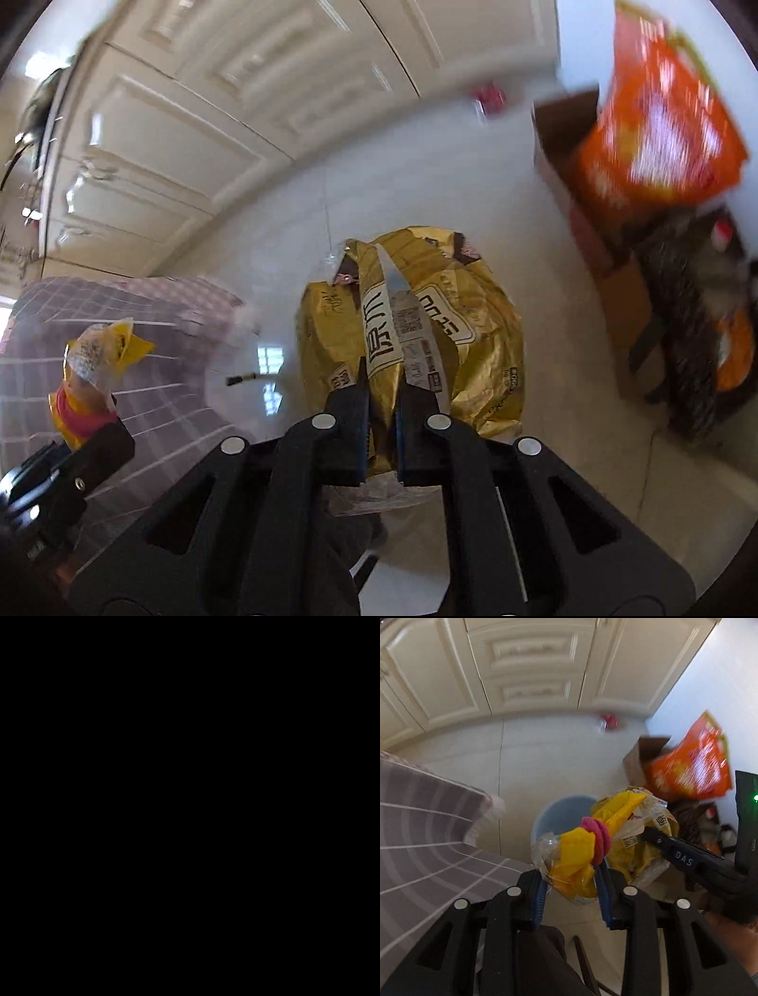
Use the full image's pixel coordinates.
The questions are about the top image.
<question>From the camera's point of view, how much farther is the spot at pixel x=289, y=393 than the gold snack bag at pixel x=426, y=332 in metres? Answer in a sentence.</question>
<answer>Measured from the camera, the spot at pixel x=289, y=393 sits behind the gold snack bag at pixel x=426, y=332 by 0.655 meters.</answer>
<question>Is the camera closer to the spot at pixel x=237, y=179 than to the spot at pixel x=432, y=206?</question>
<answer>no</answer>
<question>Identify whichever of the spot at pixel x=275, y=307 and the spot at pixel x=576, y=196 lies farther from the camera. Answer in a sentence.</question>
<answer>Of the two, the spot at pixel x=275, y=307 and the spot at pixel x=576, y=196, the farther is the spot at pixel x=275, y=307.</answer>
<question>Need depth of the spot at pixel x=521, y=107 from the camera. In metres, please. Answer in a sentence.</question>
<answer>The camera sees the spot at pixel x=521, y=107 at a depth of 0.599 meters.</answer>
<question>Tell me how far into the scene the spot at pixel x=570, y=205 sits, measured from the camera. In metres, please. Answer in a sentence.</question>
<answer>The depth at the spot at pixel x=570, y=205 is 0.397 meters.</answer>
